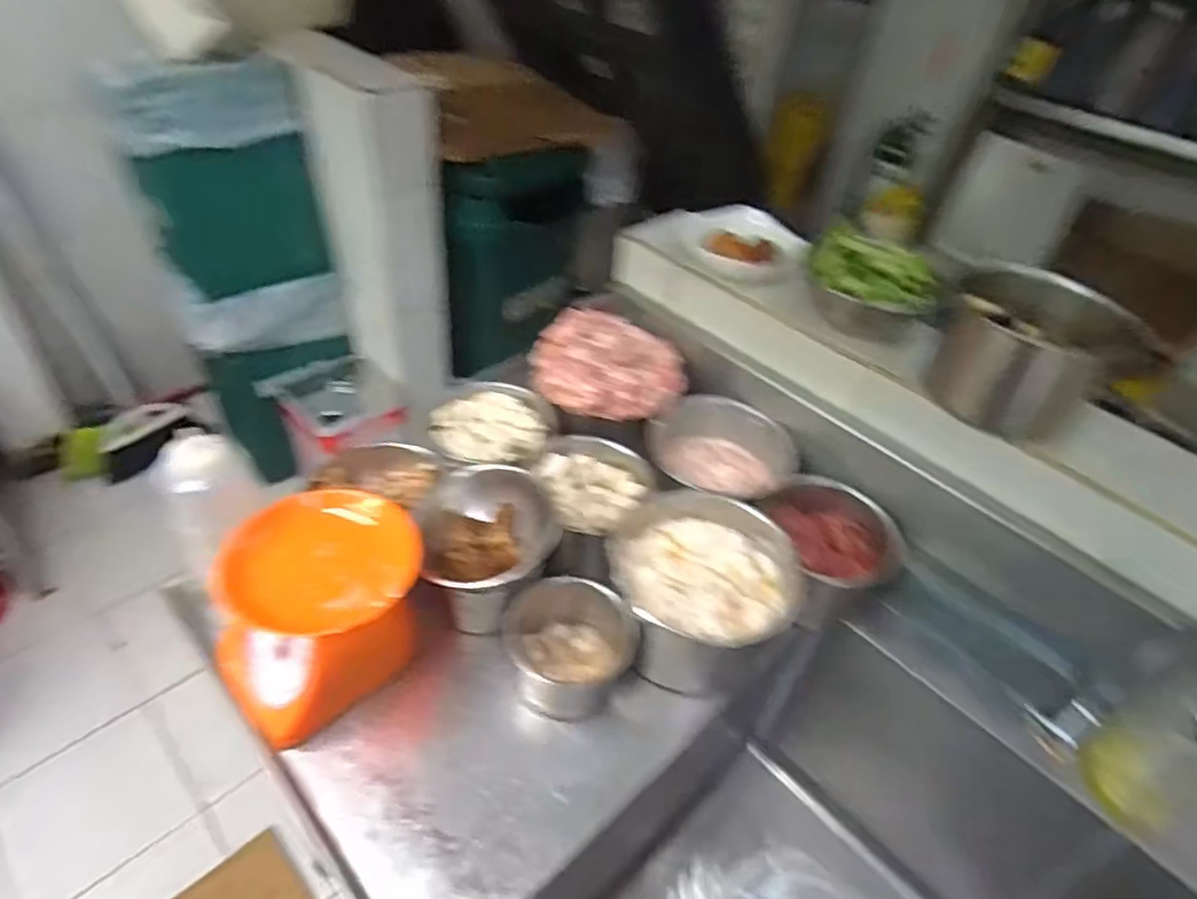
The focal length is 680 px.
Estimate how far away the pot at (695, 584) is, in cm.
77.2
